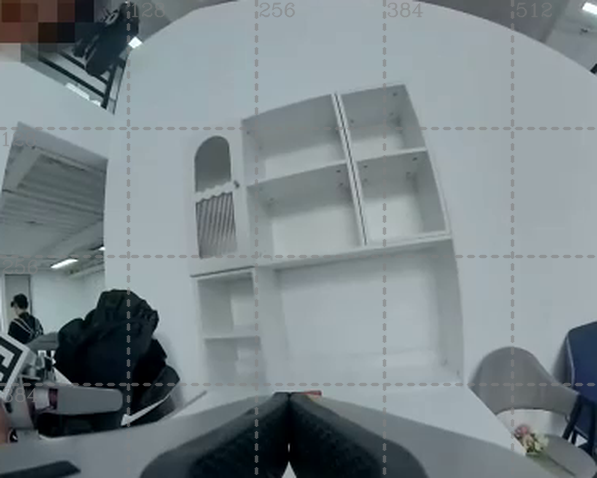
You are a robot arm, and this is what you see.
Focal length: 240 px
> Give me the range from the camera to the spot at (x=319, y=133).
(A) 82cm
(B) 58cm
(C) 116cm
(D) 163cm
C
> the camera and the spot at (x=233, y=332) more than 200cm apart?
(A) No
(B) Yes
A
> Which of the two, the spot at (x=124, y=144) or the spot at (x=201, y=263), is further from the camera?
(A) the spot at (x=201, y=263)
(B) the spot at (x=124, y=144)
B
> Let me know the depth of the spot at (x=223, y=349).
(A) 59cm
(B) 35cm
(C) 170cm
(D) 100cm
D
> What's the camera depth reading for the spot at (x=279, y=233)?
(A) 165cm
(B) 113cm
B
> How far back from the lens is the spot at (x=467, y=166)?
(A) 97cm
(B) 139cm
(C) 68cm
A
